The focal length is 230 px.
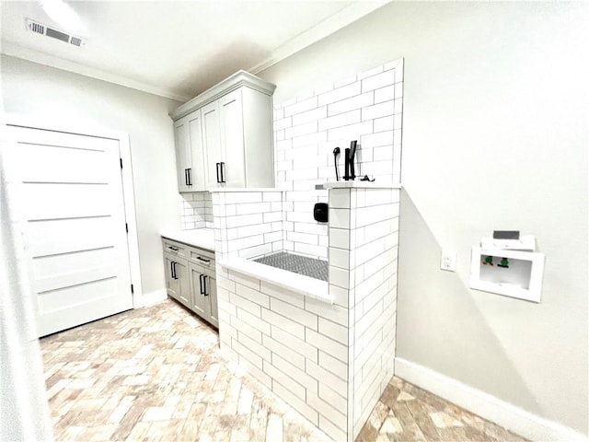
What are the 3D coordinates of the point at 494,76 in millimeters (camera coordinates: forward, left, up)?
(1195, -1023, 736)

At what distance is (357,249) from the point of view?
1.11m

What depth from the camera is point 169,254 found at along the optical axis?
2766mm

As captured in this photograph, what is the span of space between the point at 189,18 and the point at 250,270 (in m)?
1.81

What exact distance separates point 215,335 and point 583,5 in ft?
9.97

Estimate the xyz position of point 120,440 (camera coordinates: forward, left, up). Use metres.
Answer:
(1.26, 0.94, -1.18)

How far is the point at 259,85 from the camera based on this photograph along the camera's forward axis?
2.05 metres

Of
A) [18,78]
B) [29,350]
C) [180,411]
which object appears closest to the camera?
[29,350]

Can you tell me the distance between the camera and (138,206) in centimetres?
268

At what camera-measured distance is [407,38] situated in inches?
56.2

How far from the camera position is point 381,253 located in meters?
1.37

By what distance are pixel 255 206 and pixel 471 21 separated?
1.69 m

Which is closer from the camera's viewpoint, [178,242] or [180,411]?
[180,411]

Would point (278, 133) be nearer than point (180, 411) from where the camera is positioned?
No

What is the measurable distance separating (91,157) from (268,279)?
7.68ft

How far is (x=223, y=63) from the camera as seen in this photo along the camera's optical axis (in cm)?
222

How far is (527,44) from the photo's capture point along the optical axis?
111cm

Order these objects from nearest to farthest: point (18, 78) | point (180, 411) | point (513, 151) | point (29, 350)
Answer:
point (29, 350), point (513, 151), point (180, 411), point (18, 78)

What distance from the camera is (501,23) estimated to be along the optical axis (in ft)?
3.81

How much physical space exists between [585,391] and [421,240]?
96 cm

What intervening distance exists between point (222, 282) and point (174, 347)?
0.82 meters

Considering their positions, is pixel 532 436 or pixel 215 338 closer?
pixel 532 436

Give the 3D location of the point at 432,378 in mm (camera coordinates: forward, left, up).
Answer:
(1502, -883, -1013)
